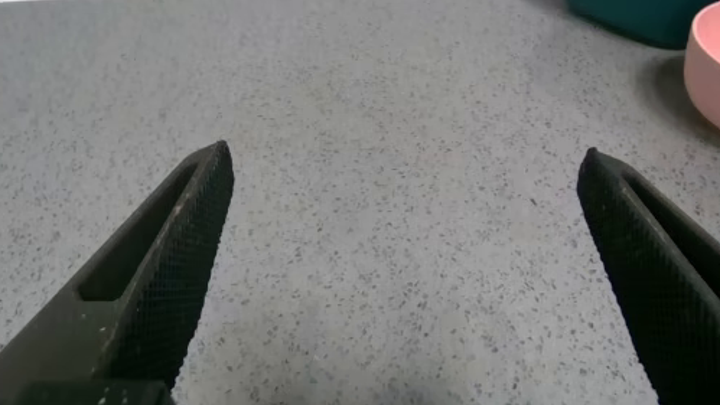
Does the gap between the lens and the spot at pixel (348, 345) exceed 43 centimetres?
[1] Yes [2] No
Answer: 2
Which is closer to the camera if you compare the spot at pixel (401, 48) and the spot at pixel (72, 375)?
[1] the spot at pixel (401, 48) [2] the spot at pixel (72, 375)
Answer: 2
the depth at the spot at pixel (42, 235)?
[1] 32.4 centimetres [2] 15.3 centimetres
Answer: 1
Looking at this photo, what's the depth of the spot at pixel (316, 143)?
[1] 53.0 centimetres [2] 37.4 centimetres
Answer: 2
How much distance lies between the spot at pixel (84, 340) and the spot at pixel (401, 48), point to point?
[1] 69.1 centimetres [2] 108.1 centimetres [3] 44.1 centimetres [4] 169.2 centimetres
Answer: 3
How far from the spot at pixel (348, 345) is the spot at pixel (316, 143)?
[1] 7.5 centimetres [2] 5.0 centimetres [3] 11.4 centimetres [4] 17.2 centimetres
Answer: 4
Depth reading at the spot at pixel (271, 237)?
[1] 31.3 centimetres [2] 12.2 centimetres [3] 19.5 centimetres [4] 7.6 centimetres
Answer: 1
